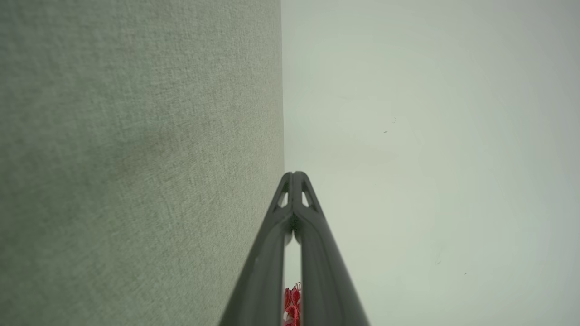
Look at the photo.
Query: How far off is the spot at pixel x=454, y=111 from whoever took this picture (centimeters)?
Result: 44.8
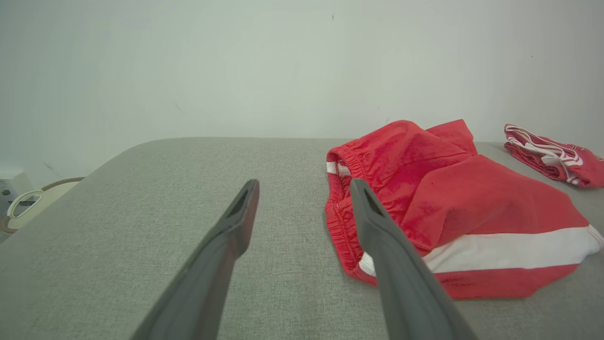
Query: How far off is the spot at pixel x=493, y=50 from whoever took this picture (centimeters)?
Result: 55.2
